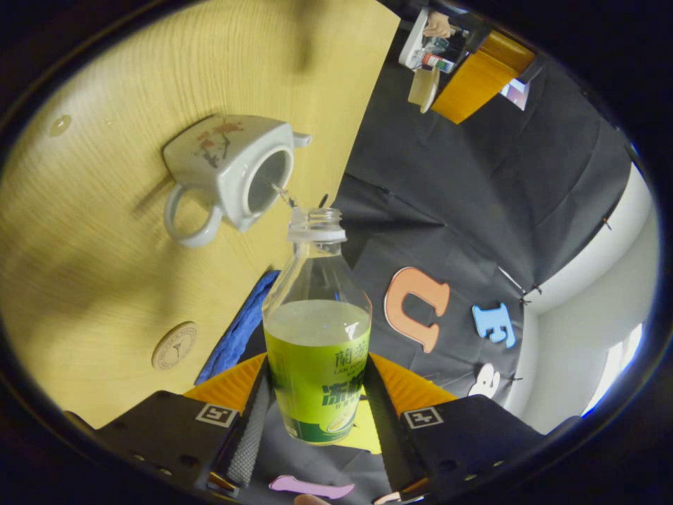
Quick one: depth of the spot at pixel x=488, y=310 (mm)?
972 millimetres
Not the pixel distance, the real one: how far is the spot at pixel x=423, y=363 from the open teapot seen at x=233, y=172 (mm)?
860 millimetres
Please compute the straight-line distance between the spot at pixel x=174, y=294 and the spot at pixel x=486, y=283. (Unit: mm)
1336 millimetres
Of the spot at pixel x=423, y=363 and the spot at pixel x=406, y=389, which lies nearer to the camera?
the spot at pixel x=406, y=389
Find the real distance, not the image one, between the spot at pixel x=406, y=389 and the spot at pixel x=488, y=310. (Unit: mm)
1214 millimetres
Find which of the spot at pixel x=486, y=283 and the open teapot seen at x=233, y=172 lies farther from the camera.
the spot at pixel x=486, y=283
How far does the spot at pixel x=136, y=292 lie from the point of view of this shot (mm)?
129 millimetres
